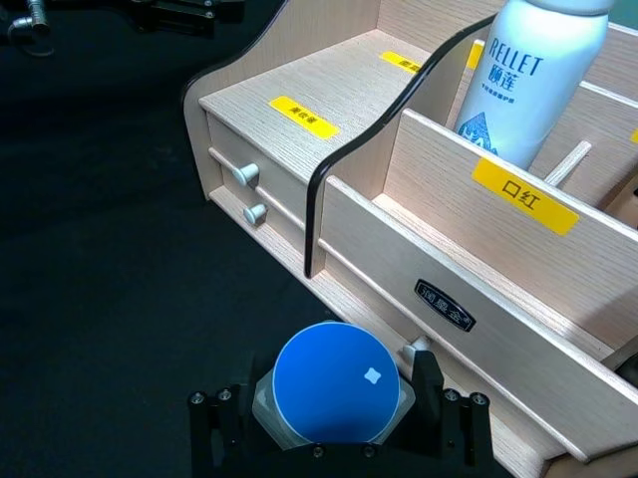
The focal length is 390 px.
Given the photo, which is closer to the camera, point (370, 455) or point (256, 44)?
point (370, 455)

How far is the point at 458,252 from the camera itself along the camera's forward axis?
0.223m

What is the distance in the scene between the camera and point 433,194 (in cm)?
22.0

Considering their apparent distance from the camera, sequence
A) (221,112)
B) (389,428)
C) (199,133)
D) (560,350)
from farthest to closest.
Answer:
(199,133) > (221,112) > (389,428) > (560,350)

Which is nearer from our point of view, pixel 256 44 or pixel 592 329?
pixel 592 329

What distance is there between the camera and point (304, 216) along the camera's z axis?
8.90 inches

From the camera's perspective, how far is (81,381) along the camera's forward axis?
211 millimetres

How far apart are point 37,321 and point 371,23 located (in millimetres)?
317

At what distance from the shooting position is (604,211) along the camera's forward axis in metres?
0.191

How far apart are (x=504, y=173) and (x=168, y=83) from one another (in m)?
0.357

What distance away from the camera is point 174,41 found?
46.9 centimetres

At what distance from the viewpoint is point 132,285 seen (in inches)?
9.83

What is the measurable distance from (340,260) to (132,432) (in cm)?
13.9

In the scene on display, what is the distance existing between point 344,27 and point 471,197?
178mm

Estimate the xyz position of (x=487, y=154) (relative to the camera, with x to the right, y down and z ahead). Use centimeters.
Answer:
(8.1, -4.0, 18.4)

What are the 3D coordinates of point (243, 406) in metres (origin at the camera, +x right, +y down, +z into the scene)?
(-0.025, 0.058, 0.134)

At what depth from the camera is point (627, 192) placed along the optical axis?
0.174 meters

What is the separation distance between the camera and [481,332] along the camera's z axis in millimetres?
165

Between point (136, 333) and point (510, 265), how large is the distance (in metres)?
0.214

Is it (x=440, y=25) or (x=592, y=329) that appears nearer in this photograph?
(x=592, y=329)

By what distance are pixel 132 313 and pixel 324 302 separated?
118mm

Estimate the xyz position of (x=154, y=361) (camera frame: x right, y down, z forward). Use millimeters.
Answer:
(-91, 69, 219)

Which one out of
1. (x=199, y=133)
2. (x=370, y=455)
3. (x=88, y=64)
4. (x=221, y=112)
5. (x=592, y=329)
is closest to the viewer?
(x=370, y=455)
